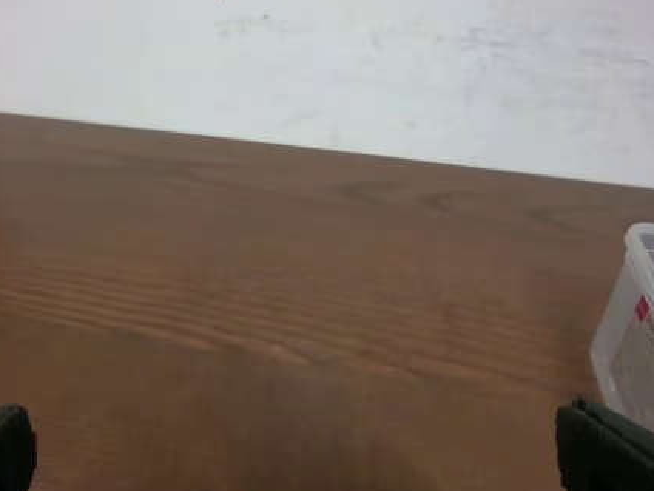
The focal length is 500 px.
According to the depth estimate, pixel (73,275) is 388 millimetres from the camera.
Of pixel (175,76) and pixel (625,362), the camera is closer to pixel (625,362).
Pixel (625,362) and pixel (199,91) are 512 millimetres apart.
